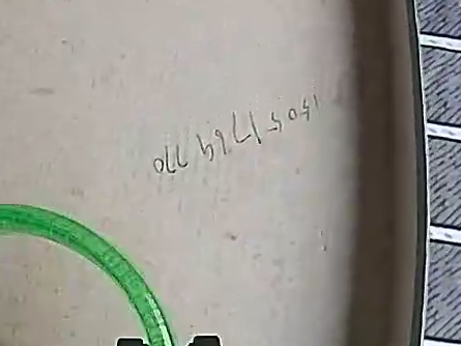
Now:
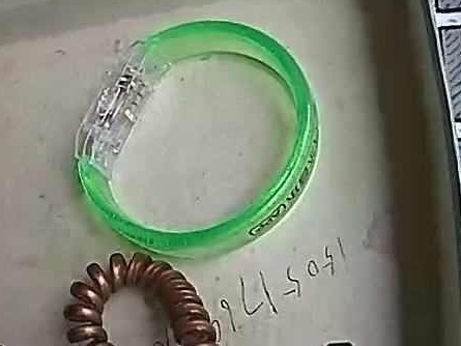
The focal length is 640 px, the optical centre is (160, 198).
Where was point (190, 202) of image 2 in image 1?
[195, 57]
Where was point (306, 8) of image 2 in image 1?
out of view
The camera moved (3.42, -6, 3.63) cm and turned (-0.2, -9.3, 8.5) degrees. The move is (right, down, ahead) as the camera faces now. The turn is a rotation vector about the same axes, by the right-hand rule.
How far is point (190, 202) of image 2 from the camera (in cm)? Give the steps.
Same point in image 1: (195, 57)
Lens distortion: small
Without the rotation = (195, 57) rotated by (0.2, 9.3, -8.5) degrees = (279, 40)
Shift in y = 40 - 202 = -162 px
Pixels from centre = 40 - 198 = -158 px
Depth = (focal length * move down - pixels from centre * move ahead) / shift = (640 * (-6) - (-158) * 3.63) / (-162) = (-3840 - (-573.54)) / (-162) = -3266.46 / (-162) = 20.2 cm
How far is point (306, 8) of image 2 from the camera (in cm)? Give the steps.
Same point in image 1: out of view, so can't triangulate
Depth ≈ 20.4 cm
